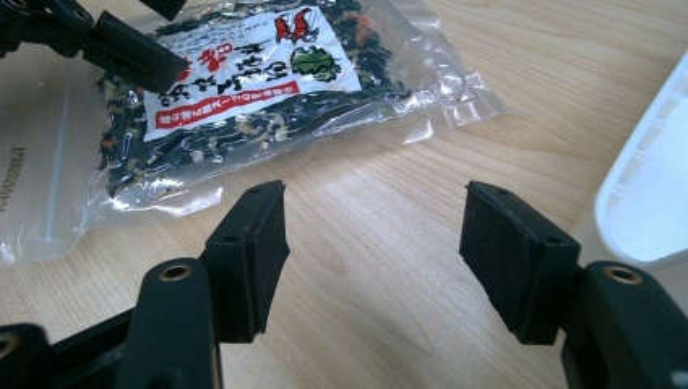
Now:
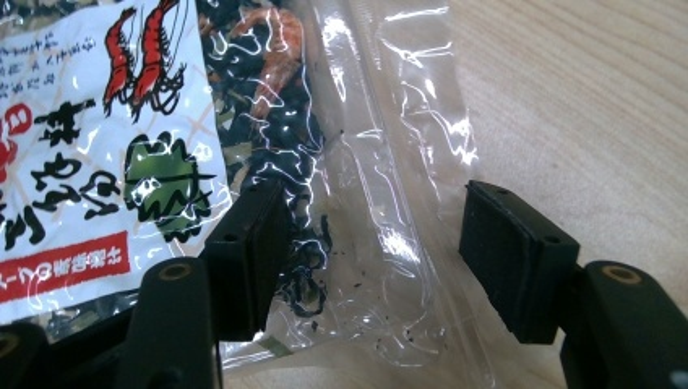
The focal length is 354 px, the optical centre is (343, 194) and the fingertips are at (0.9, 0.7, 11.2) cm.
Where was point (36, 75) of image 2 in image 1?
[233, 35]
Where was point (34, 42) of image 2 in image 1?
[231, 26]
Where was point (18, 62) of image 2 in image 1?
[222, 32]
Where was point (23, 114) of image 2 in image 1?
[227, 46]
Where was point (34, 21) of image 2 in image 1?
[230, 20]
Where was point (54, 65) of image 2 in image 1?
[244, 32]
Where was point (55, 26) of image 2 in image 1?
[244, 20]
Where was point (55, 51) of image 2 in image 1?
[244, 27]
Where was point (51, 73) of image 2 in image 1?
[242, 34]
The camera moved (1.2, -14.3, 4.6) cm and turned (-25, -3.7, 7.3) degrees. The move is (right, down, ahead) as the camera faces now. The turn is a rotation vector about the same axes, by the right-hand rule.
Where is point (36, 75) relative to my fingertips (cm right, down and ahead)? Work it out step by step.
Match in image 1: (233, 35)
Lens distortion: small
Corrected for the turn = (233, 35) rotated by (25, 3.7, -7.3) degrees = (184, -184)
Shift in y = -184 - 75 = -259 px
Pixels from centre = -184 - 194 = -378 px
Depth = (focal length × move down - pixels from centre × move ahead) / shift = (354 × (-14.3) - (-378) × 4.6) / (-259) = (-5062.2 - (-1738.8)) / (-259) = -3323.4 / (-259) = 12.8 cm
Right of the camera = (x - centre x) × depth / focal length = (36 - 343) × 12.8 / 354 = -11.1 cm
Down from the camera = (y - centre y) × depth / focal length = (75 - 194) × 12.8 / 354 = -4.3 cm
Offset = (right, down, depth) - fingertips = (-11.1, -4.3, 12.8) - (0.9, 0.7, 11.2) = (-12.0, -5.0, 1.6) cm
Between the fingers? no
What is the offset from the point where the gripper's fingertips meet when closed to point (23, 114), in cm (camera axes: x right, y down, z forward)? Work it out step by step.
Match in image 1: (227, 46)
Lens distortion: small
Corrected for the turn = (227, 46) rotated by (25, 3.7, -7.3) degrees = (181, -163)
Shift in y = -163 - 114 = -277 px
Pixels from centre = -163 - 194 = -357 px
Depth = (focal length × move down - pixels from centre × move ahead) / shift = (354 × (-14.3) - (-357) × 4.6) / (-277) = (-5062.2 - (-1642.2)) / (-277) = -3420 / (-277) = 12.3 cm
Right of the camera = (x - centre x) × depth / focal length = (23 - 343) × 12.3 / 354 = -11.1 cm
Down from the camera = (y - centre y) × depth / focal length = (114 - 194) × 12.3 / 354 = -2.8 cm
Offset = (right, down, depth) - fingertips = (-11.1, -2.8, 12.3) - (0.9, 0.7, 11.2) = (-12.0, -3.5, 1.1) cm
Between the fingers? no
